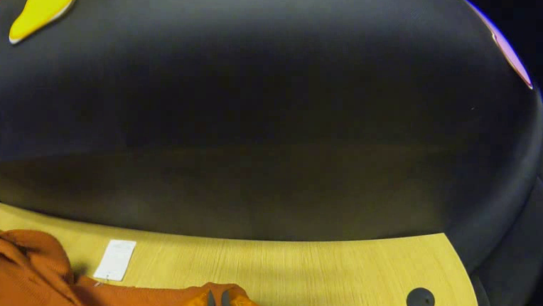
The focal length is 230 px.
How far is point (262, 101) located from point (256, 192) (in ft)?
0.349

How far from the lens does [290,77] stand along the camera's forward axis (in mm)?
159

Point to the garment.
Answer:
(25, 305)

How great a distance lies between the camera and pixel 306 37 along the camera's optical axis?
0.142 m

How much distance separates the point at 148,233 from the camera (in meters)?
0.281

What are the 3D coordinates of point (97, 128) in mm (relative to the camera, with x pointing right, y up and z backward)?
(-154, 33, -163)

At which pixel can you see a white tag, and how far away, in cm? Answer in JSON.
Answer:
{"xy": [116, 259], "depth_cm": 22.2}

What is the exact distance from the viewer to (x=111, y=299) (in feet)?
0.494

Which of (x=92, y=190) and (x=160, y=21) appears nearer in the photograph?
(x=160, y=21)

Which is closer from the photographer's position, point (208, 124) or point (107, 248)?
point (208, 124)

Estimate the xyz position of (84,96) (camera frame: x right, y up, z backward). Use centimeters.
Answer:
(-15.4, 6.6, -14.3)

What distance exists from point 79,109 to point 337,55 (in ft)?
0.725

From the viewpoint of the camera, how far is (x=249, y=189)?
0.223 metres

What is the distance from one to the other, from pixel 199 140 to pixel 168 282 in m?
0.196

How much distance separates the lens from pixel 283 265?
25.8 centimetres

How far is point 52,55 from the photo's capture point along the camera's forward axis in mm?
113

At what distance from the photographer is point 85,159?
180 mm

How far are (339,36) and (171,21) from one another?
0.384 feet

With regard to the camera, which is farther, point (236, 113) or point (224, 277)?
point (224, 277)
